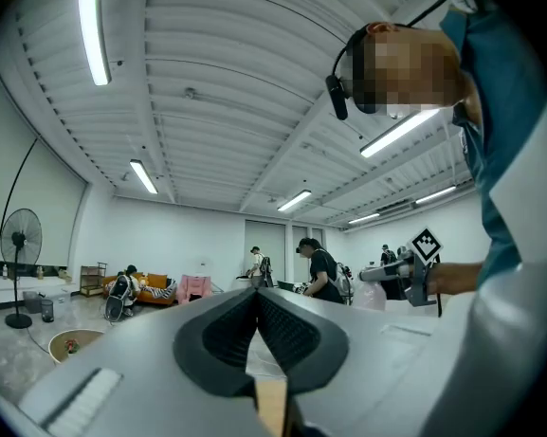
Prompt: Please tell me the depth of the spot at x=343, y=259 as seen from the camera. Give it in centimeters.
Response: 551.4 centimeters.

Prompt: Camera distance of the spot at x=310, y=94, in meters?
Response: 1.304 meters.

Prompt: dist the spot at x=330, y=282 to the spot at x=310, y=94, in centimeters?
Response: 202.7 centimeters.

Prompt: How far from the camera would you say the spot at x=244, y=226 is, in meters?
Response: 4.458 meters.

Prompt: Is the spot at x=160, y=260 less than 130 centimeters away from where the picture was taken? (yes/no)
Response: No.

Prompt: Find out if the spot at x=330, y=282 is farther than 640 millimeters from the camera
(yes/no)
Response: Yes.

